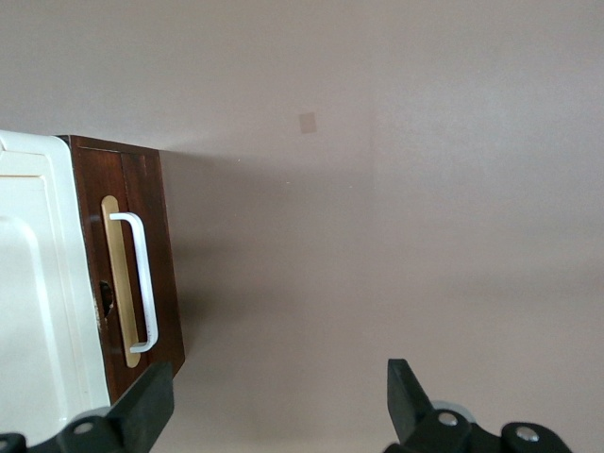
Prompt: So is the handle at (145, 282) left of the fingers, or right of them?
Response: Left.

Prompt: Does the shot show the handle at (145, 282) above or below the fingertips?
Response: Above.

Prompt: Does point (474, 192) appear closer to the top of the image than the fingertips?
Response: Yes.

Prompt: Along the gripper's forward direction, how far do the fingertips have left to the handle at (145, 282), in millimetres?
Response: 265 mm.

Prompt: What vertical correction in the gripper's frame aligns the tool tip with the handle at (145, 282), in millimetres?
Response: Down: 52 mm.

